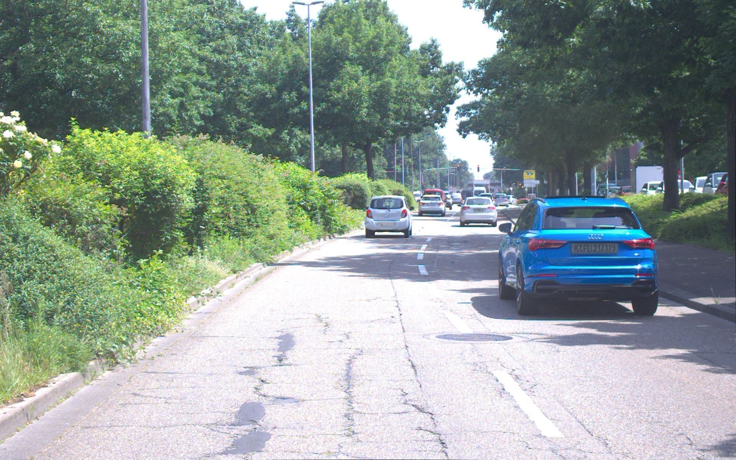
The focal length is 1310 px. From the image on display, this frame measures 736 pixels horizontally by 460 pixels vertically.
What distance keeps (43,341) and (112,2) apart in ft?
145

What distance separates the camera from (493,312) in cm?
1752

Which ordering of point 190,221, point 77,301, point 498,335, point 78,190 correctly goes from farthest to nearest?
1. point 190,221
2. point 78,190
3. point 498,335
4. point 77,301

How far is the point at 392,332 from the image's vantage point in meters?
14.8

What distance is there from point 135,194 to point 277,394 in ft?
34.2

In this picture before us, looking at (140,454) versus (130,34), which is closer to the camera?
(140,454)

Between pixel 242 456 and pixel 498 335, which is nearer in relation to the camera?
pixel 242 456

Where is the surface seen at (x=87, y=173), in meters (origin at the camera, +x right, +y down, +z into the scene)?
(-3.49, -0.65, 16.51)

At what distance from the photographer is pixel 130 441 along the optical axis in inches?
318

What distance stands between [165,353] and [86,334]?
182cm

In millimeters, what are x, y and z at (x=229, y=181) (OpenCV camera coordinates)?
(-2600, -831, 25098)

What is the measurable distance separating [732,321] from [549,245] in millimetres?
2498

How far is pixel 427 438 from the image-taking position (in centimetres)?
830

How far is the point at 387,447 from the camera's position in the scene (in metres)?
8.10

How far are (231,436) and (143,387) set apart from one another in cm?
223

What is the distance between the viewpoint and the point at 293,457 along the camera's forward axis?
7703 millimetres

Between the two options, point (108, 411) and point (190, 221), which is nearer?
point (108, 411)

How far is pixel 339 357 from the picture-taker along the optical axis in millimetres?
12612

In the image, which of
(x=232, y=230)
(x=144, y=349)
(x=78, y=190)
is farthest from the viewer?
(x=232, y=230)

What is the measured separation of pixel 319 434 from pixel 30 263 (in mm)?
3888

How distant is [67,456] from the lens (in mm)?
7718

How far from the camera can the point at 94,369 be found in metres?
10.8

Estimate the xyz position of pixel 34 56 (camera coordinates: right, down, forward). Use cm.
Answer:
(-1357, -688, 5380)
